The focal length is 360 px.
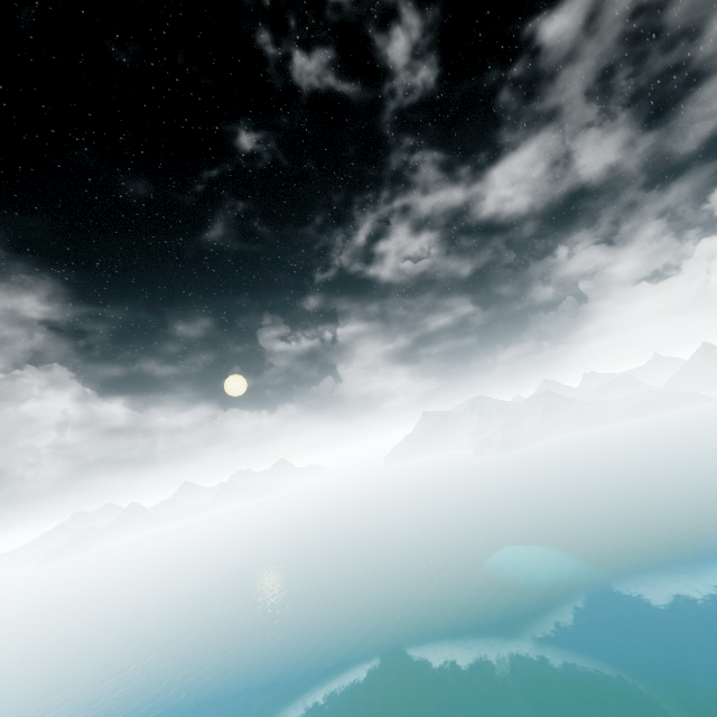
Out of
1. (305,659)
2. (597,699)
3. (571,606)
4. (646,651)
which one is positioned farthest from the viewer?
(305,659)

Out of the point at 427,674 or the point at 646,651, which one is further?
the point at 427,674

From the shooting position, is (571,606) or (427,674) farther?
(571,606)

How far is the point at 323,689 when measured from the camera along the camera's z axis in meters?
66.3

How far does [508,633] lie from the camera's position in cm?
7188

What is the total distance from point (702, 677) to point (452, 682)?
35.6 metres

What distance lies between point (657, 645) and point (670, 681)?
681cm

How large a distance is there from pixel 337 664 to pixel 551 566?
164 ft

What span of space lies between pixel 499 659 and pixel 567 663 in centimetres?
1106

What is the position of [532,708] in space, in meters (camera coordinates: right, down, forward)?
(26.57, 53.41, 54.69)

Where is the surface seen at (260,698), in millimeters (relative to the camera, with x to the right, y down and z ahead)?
(-19209, 66628, 70250)

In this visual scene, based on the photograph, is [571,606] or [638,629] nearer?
[638,629]

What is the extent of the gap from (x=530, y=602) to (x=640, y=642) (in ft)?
62.7

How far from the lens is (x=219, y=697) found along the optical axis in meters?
72.6

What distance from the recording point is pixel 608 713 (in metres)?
48.6

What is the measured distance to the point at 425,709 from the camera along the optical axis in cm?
5812

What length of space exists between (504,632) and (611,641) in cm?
1876

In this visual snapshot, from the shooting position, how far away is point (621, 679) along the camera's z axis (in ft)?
172

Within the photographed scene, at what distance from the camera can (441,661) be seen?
69.2 meters

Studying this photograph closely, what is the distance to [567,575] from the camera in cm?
7569

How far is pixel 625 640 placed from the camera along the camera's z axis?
6109 cm

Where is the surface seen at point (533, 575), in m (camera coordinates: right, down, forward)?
(38.61, 47.73, 78.94)

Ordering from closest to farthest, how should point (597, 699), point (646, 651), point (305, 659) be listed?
1. point (597, 699)
2. point (646, 651)
3. point (305, 659)
